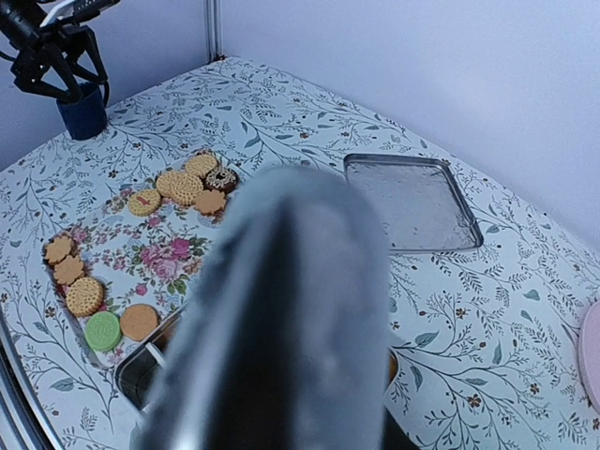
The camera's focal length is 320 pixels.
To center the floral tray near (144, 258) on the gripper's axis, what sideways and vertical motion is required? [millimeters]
left 185; down 97
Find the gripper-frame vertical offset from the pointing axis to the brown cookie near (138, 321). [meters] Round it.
down 0.13
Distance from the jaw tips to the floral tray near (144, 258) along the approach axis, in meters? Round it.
0.23
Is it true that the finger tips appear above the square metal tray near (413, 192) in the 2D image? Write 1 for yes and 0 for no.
0
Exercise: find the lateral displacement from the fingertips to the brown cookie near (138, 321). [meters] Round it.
left 0.17
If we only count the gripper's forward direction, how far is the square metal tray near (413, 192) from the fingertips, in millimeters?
368
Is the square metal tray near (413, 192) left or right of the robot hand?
right
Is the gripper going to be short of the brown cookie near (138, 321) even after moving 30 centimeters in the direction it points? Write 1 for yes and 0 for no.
0
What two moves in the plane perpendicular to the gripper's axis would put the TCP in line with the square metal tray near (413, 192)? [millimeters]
right 168; down 65
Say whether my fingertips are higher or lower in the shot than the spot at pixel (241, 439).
higher
